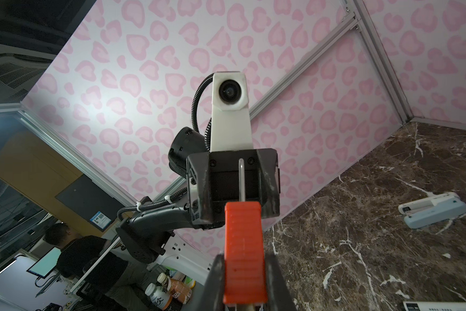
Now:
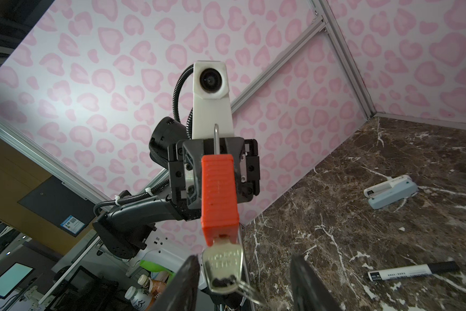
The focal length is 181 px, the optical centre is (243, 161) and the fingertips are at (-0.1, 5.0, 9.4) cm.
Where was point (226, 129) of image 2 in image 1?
[244, 140]
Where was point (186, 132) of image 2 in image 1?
[204, 142]
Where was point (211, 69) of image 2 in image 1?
[231, 80]
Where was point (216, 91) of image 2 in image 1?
[235, 102]
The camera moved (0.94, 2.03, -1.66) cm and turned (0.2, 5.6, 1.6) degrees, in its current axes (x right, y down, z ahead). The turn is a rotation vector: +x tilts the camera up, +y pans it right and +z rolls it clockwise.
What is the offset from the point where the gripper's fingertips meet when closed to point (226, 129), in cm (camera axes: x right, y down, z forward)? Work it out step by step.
Same point in image 1: (244, 140)
Lens distortion: small, but non-square pixels can throw off triangulation
Depth ≈ 19.4 cm
Right of the camera ≈ -1.8 cm
Down from the camera ≈ -3.2 cm
From the fingertips = (right, down, depth) - fingertips = (-1.8, -3.2, 19.4) - (-0.1, 5.0, 9.4) = (-1.7, -8.2, 10.0) cm
If I closed now, would that point be between the fingertips? no
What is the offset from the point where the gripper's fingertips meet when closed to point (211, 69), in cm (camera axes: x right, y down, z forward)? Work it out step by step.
Same point in image 1: (231, 80)
Lens distortion: small, but non-square pixels can throw off triangulation
Depth ≈ 17.4 cm
Right of the camera ≈ -3.0 cm
Down from the camera ≈ -8.3 cm
From the fingertips = (right, down, depth) - fingertips = (-3.0, -8.3, 17.4) - (-0.1, 5.0, 9.4) = (-2.9, -13.3, 8.0) cm
If I closed now, would that point be between the fingertips? no
